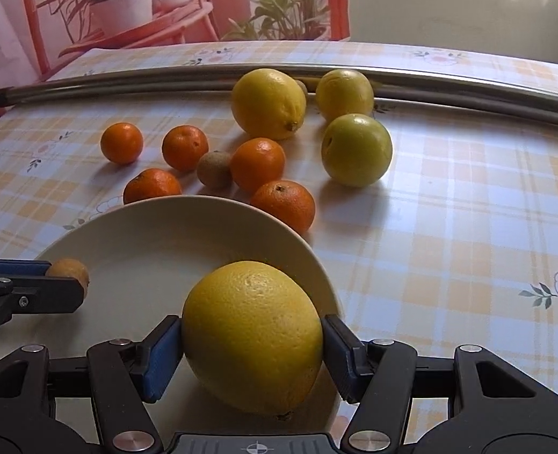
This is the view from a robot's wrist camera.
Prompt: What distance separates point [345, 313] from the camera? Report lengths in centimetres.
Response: 19.8 cm

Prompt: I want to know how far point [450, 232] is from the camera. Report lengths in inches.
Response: 8.8 in

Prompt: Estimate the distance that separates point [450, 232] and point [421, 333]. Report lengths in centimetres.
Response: 7.2 cm

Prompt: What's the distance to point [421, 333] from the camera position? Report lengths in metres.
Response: 0.183 m

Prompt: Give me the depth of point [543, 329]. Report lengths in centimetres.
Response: 17.0 cm

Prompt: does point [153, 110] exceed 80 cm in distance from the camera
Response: No

